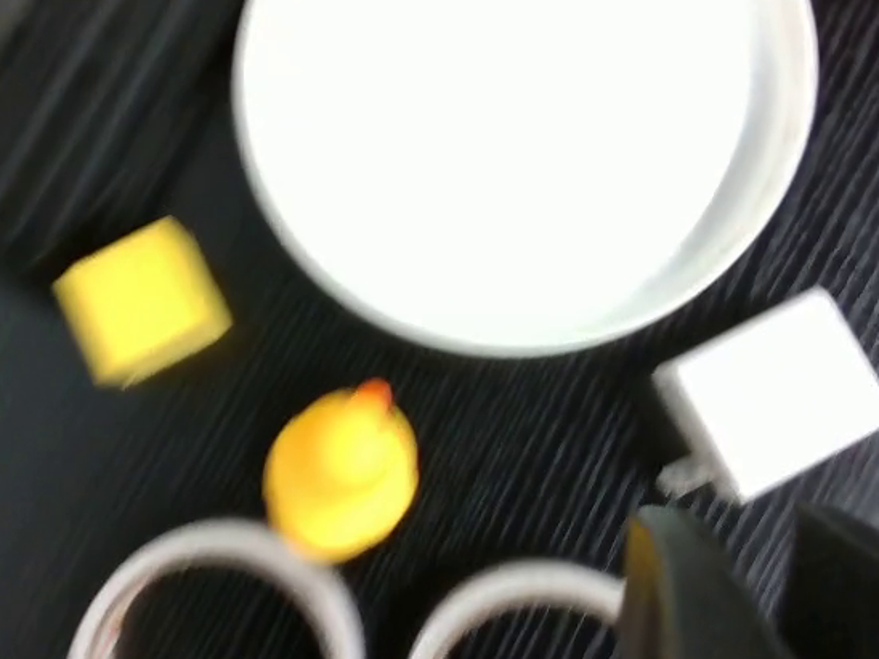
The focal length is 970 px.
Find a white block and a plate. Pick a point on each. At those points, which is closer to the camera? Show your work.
White block: at (778, 393), depth: about 30.3 cm
Plate: at (515, 141), depth: about 35.1 cm
Compare the depths: 30.3 < 35.1
Closer to the camera: white block
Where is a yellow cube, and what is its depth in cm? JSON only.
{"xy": [140, 302], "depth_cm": 31.9}
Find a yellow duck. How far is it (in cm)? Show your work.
Pixel: (340, 473)
Opposite edges: (305, 410), (377, 542)
Size in the image = sqrt((377 - 305)^2 + (542 - 410)^2) = 150 px
True size: about 5.0 cm
Distance from the camera = focal length * true size / size in the image = 970 * 5.0 / 150 = 32.3 cm
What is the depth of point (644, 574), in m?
0.102
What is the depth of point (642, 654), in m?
0.101
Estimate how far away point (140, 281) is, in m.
0.320
